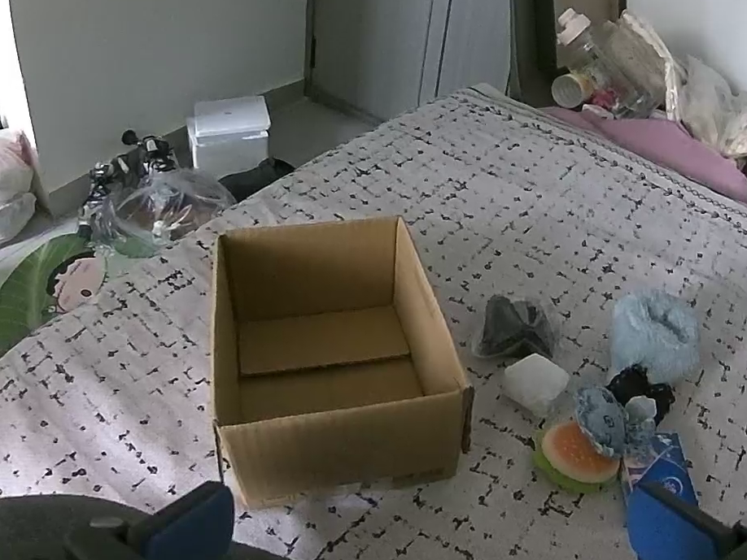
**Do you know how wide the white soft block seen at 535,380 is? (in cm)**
4.4 cm

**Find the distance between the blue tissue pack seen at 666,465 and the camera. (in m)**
0.418 m

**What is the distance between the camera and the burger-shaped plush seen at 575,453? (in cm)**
41.3 cm

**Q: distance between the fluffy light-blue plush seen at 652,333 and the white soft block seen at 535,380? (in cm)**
10.1 cm

